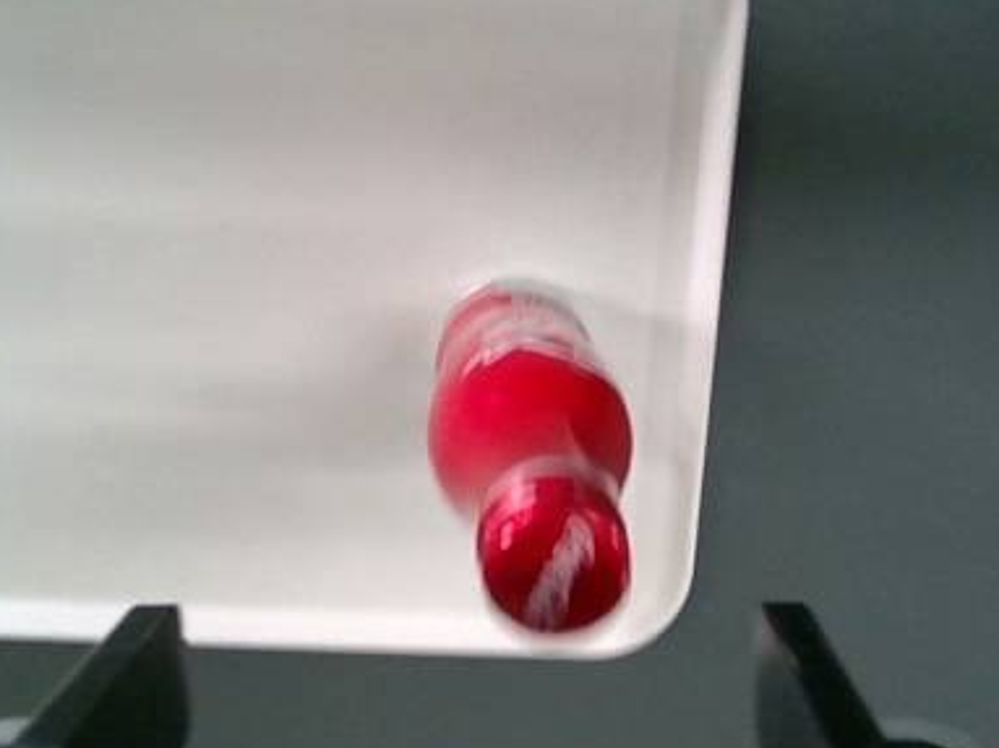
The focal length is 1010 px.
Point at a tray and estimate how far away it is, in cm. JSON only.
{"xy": [103, 173], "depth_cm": 33.2}
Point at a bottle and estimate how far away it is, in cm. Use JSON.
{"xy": [530, 433], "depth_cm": 24.4}
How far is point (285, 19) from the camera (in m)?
0.330
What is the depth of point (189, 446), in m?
0.346
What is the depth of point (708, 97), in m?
0.345
